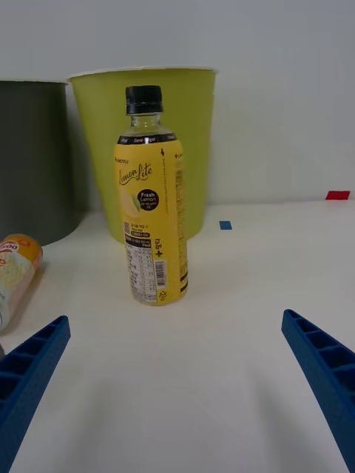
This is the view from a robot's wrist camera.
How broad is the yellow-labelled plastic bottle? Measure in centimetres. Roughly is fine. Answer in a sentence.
It's about 6 centimetres across.
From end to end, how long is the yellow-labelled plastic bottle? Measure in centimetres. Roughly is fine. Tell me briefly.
Roughly 20 centimetres.
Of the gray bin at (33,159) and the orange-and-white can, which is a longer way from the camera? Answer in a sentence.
My answer is the gray bin.
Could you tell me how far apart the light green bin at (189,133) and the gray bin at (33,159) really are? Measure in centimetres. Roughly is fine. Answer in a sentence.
That's roughly 21 centimetres.
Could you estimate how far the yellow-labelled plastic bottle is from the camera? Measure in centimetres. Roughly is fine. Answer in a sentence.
The yellow-labelled plastic bottle sits about 25 centimetres away.
